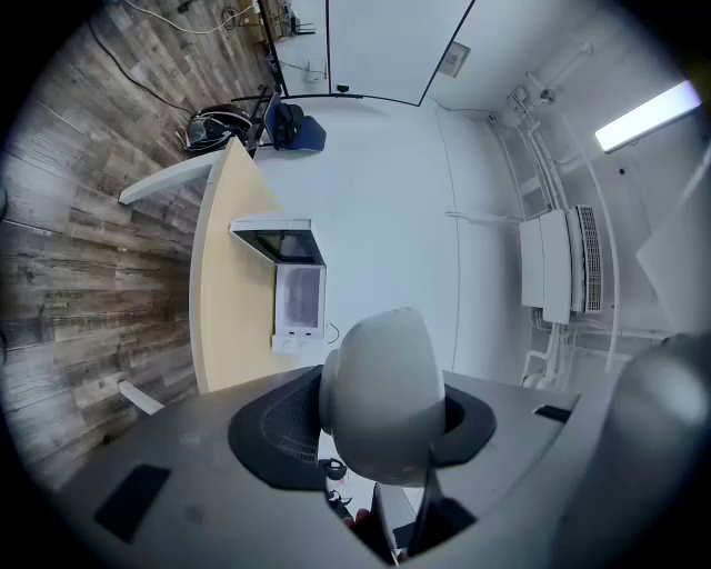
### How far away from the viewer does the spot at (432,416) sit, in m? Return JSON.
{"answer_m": 0.064}

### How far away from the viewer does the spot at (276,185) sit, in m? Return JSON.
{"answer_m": 1.237}

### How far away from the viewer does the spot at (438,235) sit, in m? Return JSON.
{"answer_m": 1.347}

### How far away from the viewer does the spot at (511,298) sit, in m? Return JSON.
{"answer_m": 1.425}

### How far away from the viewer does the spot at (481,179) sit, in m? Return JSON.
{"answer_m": 1.415}

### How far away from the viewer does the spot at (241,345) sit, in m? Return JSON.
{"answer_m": 0.453}

